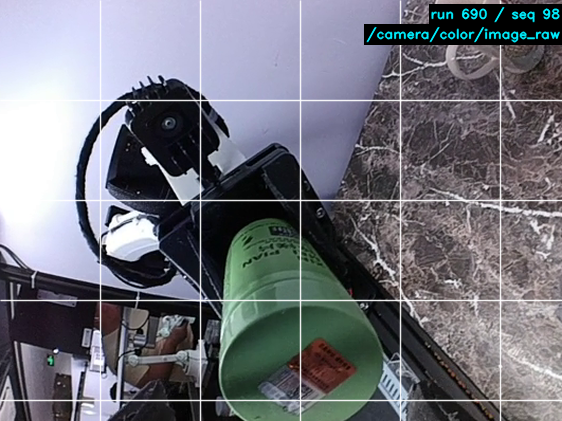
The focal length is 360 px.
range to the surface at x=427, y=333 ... 467 millimetres
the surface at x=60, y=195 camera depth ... 662 millimetres
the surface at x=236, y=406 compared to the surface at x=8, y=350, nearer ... the surface at x=236, y=406
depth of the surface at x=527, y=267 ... 347 millimetres
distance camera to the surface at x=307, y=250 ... 146 millimetres
